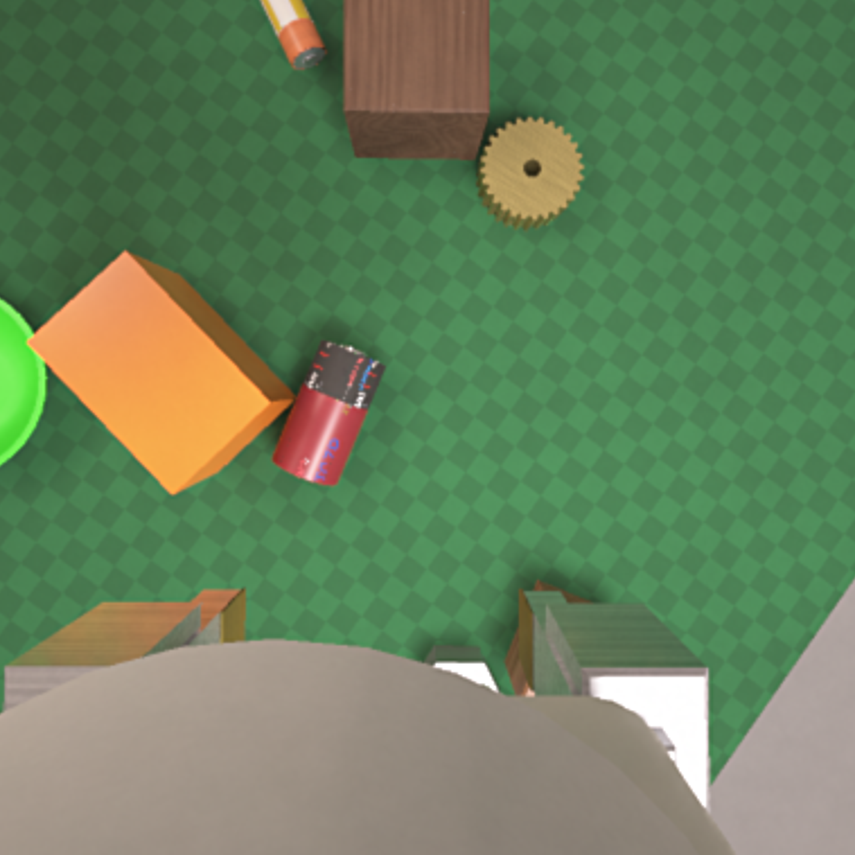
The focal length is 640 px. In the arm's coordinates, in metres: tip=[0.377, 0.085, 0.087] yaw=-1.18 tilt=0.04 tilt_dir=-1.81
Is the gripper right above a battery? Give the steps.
Battery: at (328, 413)
Spot straight below the gripper: (397, 484)
Offset right in the image ≈ -0.030 m
Offset up in the image ≈ 0.037 m
Image right, in the arm's axes = (cos(yaw), sin(yaw)) = (cos(-1.18), sin(-1.18)) = (0.381, -0.925)
Image up, in the arm's axes = (-sin(yaw), cos(yaw)) = (0.925, 0.381)
Move = offset right * image right + offset up * image up = -0.030 * (0.381, -0.925) + 0.037 * (0.925, 0.381) = (0.023, 0.042) m
New position = tip + move = (0.377, 0.085) + (0.023, 0.042) = (0.400, 0.127) m
Length of the move = sqrt(0.023^2 + 0.042^2) = 0.048 m
Lined up (within 0.02 m)? 0.048 >= 0.02, so no
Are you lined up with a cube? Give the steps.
Cube: at (416, 62)
Spot straight below the gripper: (397, 484)
Offset right in the image ≈ 0.009 m
Offset up in the image ≈ 0.182 m
Image right, in the arm's axes = (cos(yaw), sin(yaw)) = (cos(-1.18), sin(-1.18)) = (0.381, -0.925)
Image up, in the arm's axes = (-sin(yaw), cos(yaw)) = (0.925, 0.381)
Move = offset right * image right + offset up * image up = 0.009 * (0.381, -0.925) + 0.182 * (0.925, 0.381) = (0.172, 0.061) m
New position = tip + move = (0.377, 0.085) + (0.172, 0.061) = (0.549, 0.146) m
Length of the move = sqrt(0.172^2 + 0.061^2) = 0.182 m
Lined up (within 0.02 m)? 0.182 >= 0.02, so no
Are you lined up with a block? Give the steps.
Block: at (161, 371)
Spot straight below the gripper: (397, 484)
Offset right in the image ≈ -0.093 m
Offset up in the image ≈ 0.056 m
Image right, in the arm's axes = (cos(yaw), sin(yaw)) = (cos(-1.18), sin(-1.18)) = (0.381, -0.925)
Image up, in the arm's axes = (-sin(yaw), cos(yaw)) = (0.925, 0.381)
Move = offset right * image right + offset up * image up = -0.093 * (0.381, -0.925) + 0.056 * (0.925, 0.381) = (0.016, 0.107) m
New position = tip + move = (0.377, 0.085) + (0.016, 0.107) = (0.393, 0.192) m
Length of the move = sqrt(0.016^2 + 0.107^2) = 0.108 m
Lined up (within 0.02 m)? 0.108 >= 0.02, so no
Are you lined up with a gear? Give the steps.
Gear: at (535, 159)
Spot straight below the gripper: (397, 484)
Offset right in the image ≈ 0.065 m
Offset up in the image ≈ 0.156 m
Image right, in the arm's axes = (cos(yaw), sin(yaw)) = (cos(-1.18), sin(-1.18)) = (0.381, -0.925)
Image up, in the arm's axes = (-sin(yaw), cos(yaw)) = (0.925, 0.381)
Move = offset right * image right + offset up * image up = 0.065 * (0.381, -0.925) + 0.156 * (0.925, 0.381) = (0.169, -0.001) m
New position = tip + move = (0.377, 0.085) + (0.169, -0.001) = (0.546, 0.084) m
Length of the move = sqrt(0.169^2 + (-0.001)^2) = 0.169 m
Lined up (within 0.02 m)? 0.169 >= 0.02, so no
